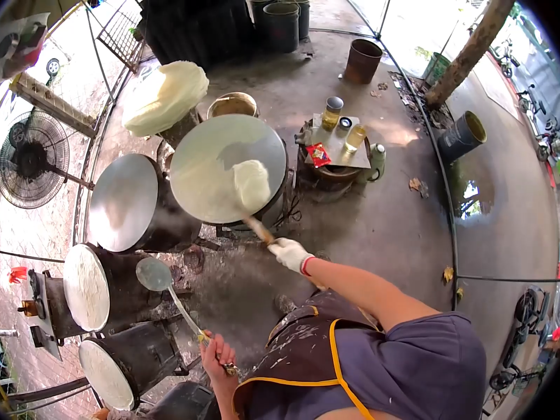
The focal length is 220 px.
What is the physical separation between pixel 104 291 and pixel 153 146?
1.47m

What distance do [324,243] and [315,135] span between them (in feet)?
2.44

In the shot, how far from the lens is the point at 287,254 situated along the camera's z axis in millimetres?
547

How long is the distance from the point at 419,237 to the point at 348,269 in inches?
57.23

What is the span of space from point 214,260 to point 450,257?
200.1cm

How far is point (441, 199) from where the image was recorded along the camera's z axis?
59.34 inches

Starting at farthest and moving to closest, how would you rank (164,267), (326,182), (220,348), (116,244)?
(326,182)
(116,244)
(164,267)
(220,348)

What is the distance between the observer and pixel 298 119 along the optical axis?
1662 millimetres

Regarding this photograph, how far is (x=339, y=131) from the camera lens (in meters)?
1.04

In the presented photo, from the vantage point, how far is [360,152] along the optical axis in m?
1.03

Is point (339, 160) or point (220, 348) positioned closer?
point (220, 348)

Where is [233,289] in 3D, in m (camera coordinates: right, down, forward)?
(-0.312, 0.543, 1.364)

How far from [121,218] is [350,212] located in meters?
1.37

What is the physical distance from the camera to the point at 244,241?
1438 millimetres

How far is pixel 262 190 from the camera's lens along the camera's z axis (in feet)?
2.10

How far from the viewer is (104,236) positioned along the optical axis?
24.38 inches

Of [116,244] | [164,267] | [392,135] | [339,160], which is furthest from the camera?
[392,135]

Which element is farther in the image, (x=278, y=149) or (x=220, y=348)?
(x=278, y=149)

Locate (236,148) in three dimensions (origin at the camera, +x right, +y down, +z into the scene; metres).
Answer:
(-0.139, -0.200, 0.672)

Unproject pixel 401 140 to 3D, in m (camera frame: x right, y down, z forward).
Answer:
(1.088, -0.618, 1.620)

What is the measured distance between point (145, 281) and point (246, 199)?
370 millimetres

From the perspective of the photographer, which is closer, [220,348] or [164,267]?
[220,348]

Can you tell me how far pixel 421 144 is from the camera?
1604 mm
